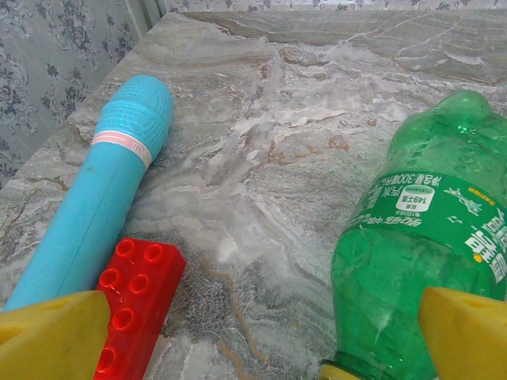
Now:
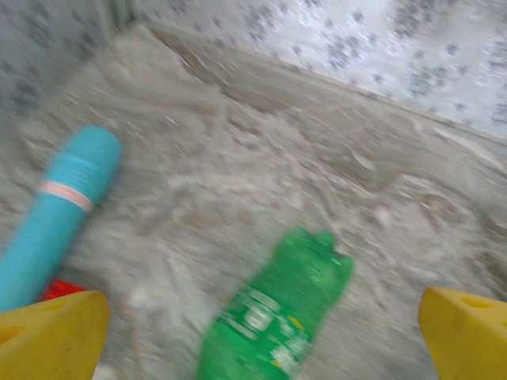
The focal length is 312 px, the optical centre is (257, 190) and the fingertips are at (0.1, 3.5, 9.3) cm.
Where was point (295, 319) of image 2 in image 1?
[477, 191]
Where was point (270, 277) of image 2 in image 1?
[408, 159]
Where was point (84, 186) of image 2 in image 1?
[140, 131]
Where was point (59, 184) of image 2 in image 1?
[111, 132]
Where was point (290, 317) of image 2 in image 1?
[467, 189]
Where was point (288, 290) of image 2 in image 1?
[445, 162]
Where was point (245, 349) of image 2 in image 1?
[411, 244]
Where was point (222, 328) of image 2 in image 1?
[359, 235]
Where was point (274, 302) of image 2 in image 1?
[431, 176]
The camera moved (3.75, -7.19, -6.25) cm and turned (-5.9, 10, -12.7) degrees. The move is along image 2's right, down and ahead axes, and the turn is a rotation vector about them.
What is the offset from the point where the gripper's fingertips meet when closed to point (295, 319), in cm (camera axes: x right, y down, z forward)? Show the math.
Same point in image 1: (477, 191)
Lens distortion: small
Corrected for the turn = (477, 191) rotated by (5.9, -10, 12.7) degrees = (402, 198)
Parallax in y = 198 - 319 = -121 px
Pixels from centre = 198 - 190 = 8 px
Depth = (focal length × move down - pixels from centre × move ahead) / parallax = (312 × (-7.19) - 8 × (-6.25)) / (-121) = (-2243.28 - (-50)) / (-121) = -2193.28 / (-121) = 18.1 cm
Right of the camera = (x - centre x) × depth / focal length = (295 - 257) × 18.1 / 312 = 2.2 cm
Down from the camera = (y - centre y) × depth / focal length = (319 - 190) × 18.1 / 312 = 7.5 cm
Offset = (right, down, depth) - fingertips = (2.2, 7.5, 18.1) - (0.1, 3.5, 9.3) = (2.1, 4.0, 8.8) cm
Between the fingers? no
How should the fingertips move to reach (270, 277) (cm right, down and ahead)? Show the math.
Same point in image 1: (408, 159)
Lens distortion: small
Corrected for the turn = (408, 159) rotated by (5.9, -10, 12.7) degrees = (353, 156)
Parallax in y = 156 - 277 = -121 px
Pixels from centre = 156 - 190 = -34 px
Depth = (focal length × move down - pixels from centre × move ahead) / parallax = (312 × (-7.19) - (-34) × (-6.25)) / (-121) = (-2243.28 - 212.5) / (-121) = -2455.78 / (-121) = 20.3 cm
Right of the camera = (x - centre x) × depth / focal length = (270 - 257) × 20.3 / 312 = 0.8 cm
Down from the camera = (y - centre y) × depth / focal length = (277 - 190) × 20.3 / 312 = 5.7 cm
Offset = (right, down, depth) - fingertips = (0.8, 5.7, 20.3) - (0.1, 3.5, 9.3) = (0.7, 2.2, 11.0) cm
Between the fingers? no
